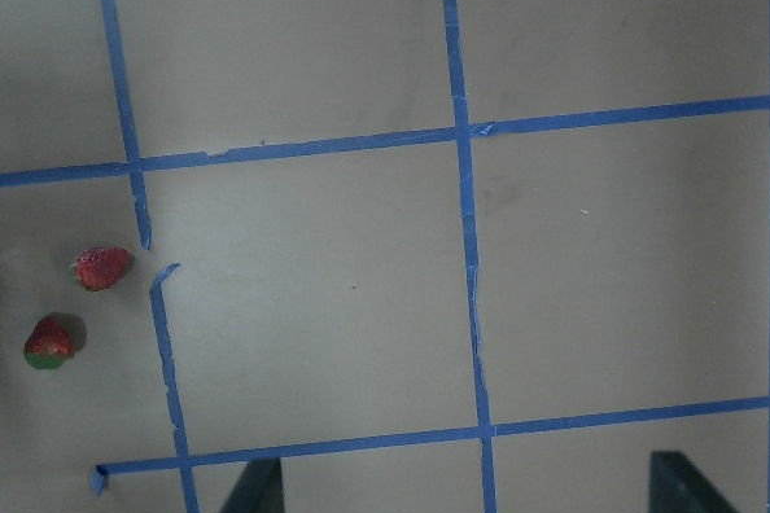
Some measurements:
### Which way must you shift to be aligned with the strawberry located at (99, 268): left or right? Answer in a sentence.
Relative to my fingers, the strawberry located at (99, 268) is on my left.

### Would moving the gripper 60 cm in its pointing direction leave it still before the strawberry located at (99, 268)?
nope

